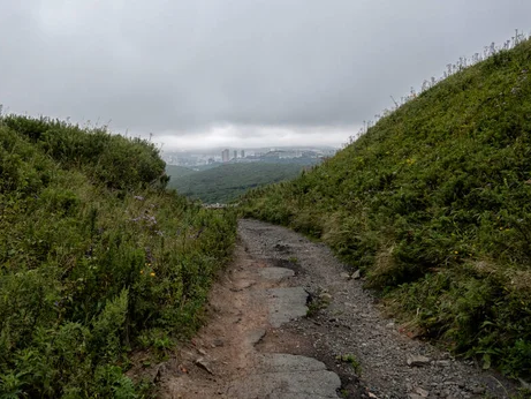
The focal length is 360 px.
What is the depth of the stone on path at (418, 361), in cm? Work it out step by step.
Endpoints: (406, 360), (430, 360)
Real size ≈ 28.7 cm
Size in the image = 430 - 406 = 24 px
Distance = focal length * real size / size in the image = 360 * 28.7 / 24 = 430.5 cm
